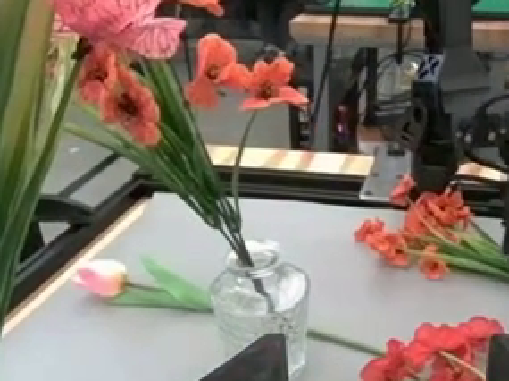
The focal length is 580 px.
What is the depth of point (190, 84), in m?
0.283
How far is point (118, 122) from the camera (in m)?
0.275
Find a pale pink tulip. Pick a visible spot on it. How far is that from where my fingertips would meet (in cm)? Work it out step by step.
Where the fingertips would meet: pixel (388, 364), depth ≈ 11.0 cm
Pale pink tulip: pixel (100, 276), depth ≈ 53.0 cm
Forward = object depth - fingertip depth = 53.0 - 11.0 = 42.0 cm
Right of the fingertips ≈ -22.4 cm
Down from the fingertips ≈ -0.7 cm
Straight-line distance = √(forward² + right² + down²) = √(42.0² + (-22.4)² + (-0.7)²) = 47.6 cm
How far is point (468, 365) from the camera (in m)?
0.404
